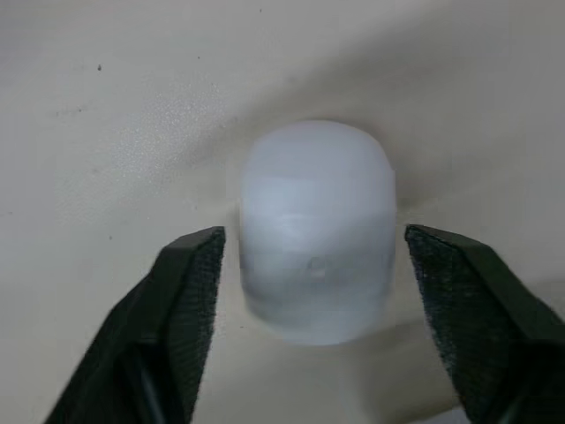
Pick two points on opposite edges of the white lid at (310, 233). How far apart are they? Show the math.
Actual size ≈ 4.1 cm
Opposite edges: (240, 233), (395, 233)
Size in pixels = 395 - 240 = 155 px
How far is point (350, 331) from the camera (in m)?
0.089
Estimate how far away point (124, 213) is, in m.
0.114
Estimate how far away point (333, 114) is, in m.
0.102
